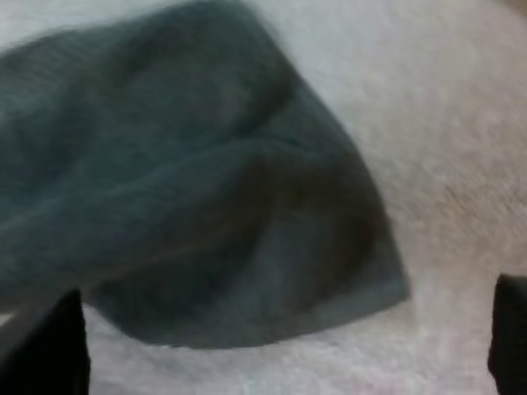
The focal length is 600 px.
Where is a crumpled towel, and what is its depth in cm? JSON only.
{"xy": [159, 177], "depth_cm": 29.7}
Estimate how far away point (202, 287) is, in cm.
31.6
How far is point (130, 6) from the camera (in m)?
0.354
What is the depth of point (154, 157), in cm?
31.2
